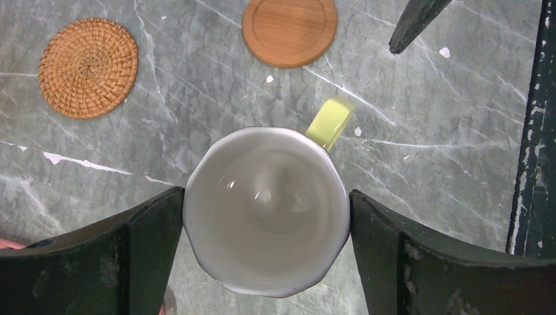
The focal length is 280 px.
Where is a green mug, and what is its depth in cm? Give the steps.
Location: (265, 220)
Edge pixels: (265, 127), (266, 296)
Apparent span = √((266 − 265)² + (296 − 127)²) = 169 px
True span ≈ 7.8 cm
Depth = focal length × true span / apparent span = 280 × 7.8 / 169 = 12.9 cm
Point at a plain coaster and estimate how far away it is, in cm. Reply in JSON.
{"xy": [290, 31], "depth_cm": 26.4}
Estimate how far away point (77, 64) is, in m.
0.284
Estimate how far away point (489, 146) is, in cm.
23.7
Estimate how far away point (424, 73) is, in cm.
25.1
